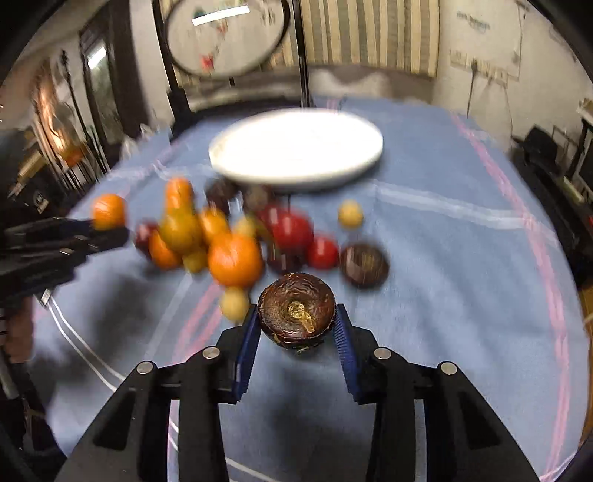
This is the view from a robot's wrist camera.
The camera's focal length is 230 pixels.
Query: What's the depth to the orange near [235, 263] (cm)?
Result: 16.7 centimetres
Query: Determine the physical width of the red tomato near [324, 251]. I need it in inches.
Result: 1.0 inches
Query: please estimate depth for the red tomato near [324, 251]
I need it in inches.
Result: 6.9 inches
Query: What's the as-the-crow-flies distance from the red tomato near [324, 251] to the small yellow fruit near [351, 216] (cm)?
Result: 5.5 centimetres
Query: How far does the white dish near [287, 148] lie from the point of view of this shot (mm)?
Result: 339 millimetres
